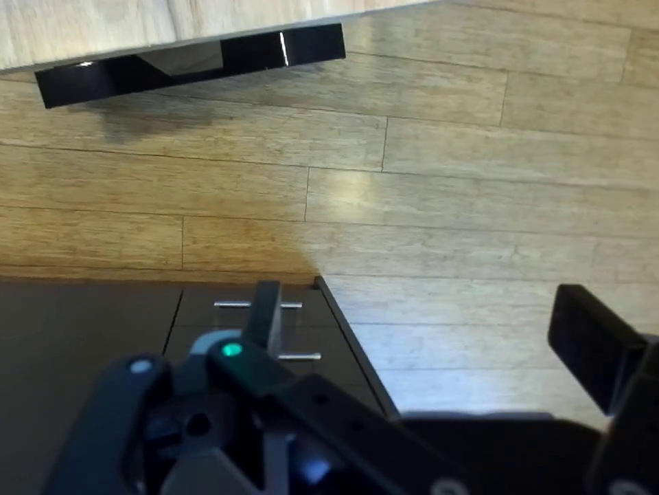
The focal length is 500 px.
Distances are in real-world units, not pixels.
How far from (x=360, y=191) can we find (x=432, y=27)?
41.9cm

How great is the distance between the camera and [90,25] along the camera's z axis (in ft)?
1.381

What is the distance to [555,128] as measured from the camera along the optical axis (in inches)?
51.74

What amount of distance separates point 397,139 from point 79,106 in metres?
0.734

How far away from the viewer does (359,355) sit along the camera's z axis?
33.66 inches

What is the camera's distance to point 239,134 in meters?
1.175

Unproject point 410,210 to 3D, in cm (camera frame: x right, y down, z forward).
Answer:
(20.8, -9.6, 129.8)

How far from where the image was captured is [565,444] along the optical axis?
0.297ft

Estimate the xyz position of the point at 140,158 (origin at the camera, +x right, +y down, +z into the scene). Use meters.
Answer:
(-0.434, -0.204, 1.149)

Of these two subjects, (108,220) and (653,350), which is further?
(108,220)

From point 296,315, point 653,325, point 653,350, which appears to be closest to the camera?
point 653,350

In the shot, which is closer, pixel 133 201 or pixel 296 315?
pixel 296 315

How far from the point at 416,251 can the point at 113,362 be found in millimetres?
815

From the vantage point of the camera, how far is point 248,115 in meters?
1.169

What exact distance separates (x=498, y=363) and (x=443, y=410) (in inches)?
8.24

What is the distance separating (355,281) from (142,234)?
1.786 feet

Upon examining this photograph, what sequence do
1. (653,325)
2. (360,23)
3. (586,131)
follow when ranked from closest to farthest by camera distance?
(360,23)
(586,131)
(653,325)

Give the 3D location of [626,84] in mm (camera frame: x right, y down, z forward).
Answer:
(769, -423, 1316)

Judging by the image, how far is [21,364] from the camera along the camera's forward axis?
72.8cm

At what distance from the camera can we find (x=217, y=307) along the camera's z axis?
106.4 cm

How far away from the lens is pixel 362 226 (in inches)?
50.67

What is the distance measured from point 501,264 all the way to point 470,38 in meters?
0.590
